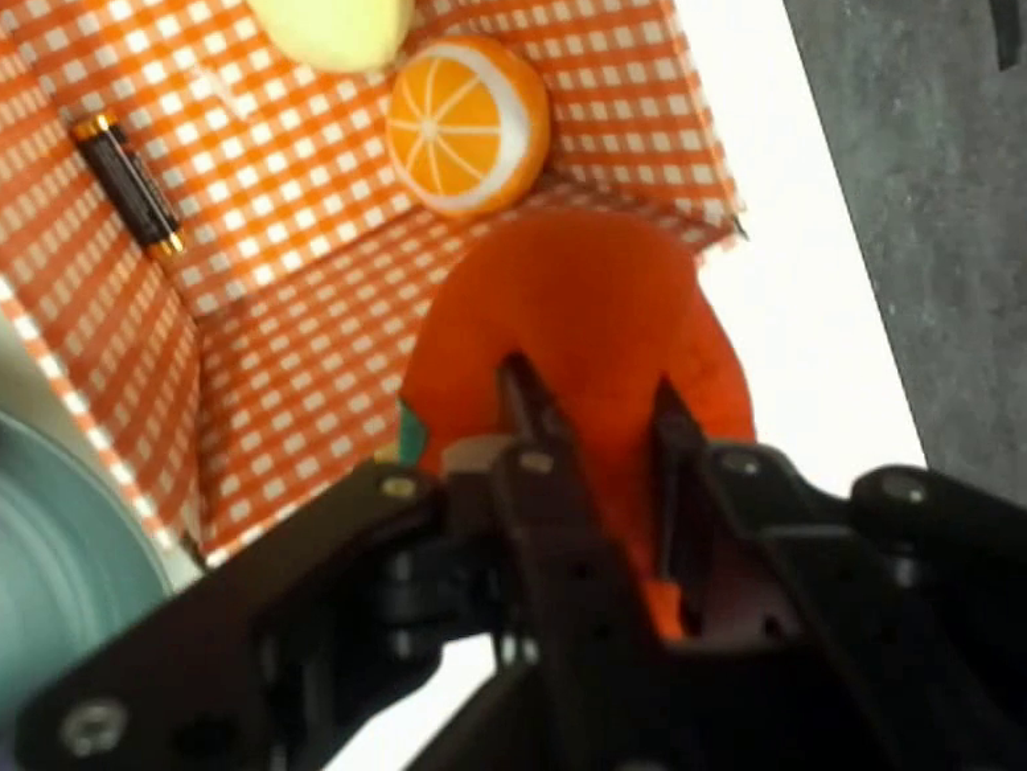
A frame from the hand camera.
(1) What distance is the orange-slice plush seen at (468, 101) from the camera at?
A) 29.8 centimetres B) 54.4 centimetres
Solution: A
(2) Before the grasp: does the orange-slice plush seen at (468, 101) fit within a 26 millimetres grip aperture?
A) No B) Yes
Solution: A
